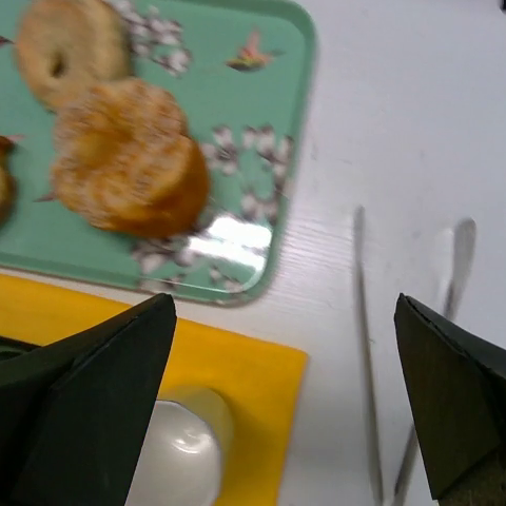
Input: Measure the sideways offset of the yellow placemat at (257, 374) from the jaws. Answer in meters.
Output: 0.033 metres left
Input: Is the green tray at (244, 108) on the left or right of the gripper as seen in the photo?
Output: left
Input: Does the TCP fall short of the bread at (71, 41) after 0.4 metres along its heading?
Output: no
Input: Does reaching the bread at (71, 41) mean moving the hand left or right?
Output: left
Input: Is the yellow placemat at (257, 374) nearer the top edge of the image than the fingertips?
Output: no
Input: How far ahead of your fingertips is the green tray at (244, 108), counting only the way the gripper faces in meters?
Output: approx. 0.291 metres
